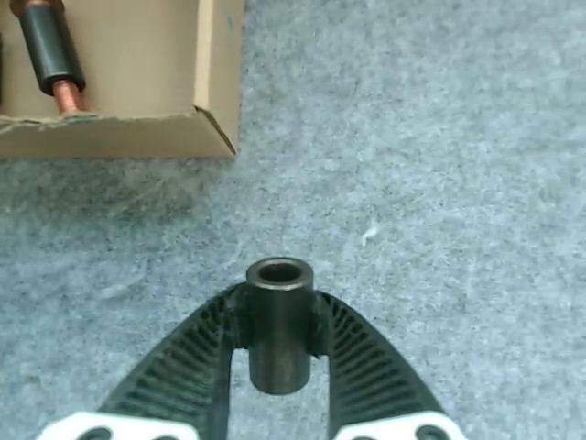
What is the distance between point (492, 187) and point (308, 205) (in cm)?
8.0

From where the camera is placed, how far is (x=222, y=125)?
15.5 cm

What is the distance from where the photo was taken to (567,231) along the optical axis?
0.175 meters

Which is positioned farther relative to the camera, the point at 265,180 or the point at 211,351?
the point at 265,180

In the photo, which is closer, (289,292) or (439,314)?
(289,292)

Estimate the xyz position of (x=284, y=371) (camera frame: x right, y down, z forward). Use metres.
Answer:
(-0.005, 0.042, 0.116)

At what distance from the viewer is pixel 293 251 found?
7.02 inches

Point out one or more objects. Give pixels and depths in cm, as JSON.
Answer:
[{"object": "short black cylindrical sleeve", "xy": [279, 340], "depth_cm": 11.3}]

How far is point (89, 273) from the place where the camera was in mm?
181

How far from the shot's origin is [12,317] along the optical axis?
18.0 centimetres

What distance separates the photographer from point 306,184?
0.182m

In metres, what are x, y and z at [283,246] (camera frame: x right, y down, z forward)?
(-0.009, 0.011, 0.179)

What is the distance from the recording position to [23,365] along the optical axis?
0.580 ft

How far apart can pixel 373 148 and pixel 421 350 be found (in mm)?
88

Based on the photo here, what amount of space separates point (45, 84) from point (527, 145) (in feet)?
0.686

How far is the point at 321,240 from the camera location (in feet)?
0.586

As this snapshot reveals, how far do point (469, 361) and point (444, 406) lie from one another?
0.021m
